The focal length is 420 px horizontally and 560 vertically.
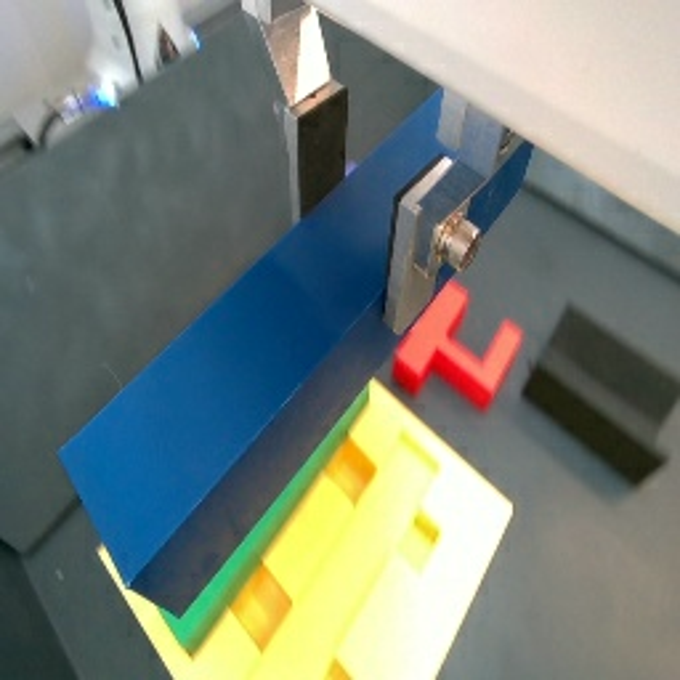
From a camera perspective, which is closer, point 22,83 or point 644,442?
point 644,442

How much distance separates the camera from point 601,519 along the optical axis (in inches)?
14.70

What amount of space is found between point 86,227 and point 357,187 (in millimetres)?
330

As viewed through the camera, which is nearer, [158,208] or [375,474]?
[375,474]

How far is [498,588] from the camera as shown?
0.350 m

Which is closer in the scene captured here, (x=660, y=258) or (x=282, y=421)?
(x=282, y=421)

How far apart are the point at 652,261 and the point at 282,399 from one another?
0.571 metres

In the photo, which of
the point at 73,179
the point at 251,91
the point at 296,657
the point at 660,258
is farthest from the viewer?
the point at 660,258

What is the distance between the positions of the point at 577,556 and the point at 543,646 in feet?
0.226

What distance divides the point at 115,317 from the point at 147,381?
324 mm

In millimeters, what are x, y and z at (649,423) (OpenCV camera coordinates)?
(313, 60, 406)

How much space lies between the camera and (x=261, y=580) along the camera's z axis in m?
0.330

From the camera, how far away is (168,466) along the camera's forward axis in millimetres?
104

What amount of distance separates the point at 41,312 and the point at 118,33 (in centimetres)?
30.9

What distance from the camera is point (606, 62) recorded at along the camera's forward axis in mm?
47

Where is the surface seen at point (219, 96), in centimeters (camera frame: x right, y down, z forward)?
(-12.2, -20.0, 44.8)

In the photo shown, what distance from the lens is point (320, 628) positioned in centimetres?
29.8

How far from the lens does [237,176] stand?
464 millimetres

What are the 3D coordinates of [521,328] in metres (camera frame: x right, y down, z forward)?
(0.214, -0.013, 0.468)

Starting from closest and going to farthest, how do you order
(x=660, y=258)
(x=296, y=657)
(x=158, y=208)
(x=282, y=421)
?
(x=282, y=421) < (x=296, y=657) < (x=158, y=208) < (x=660, y=258)

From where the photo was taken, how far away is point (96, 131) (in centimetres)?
38.1

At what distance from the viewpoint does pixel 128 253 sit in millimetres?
402

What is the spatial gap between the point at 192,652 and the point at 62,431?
0.201 metres
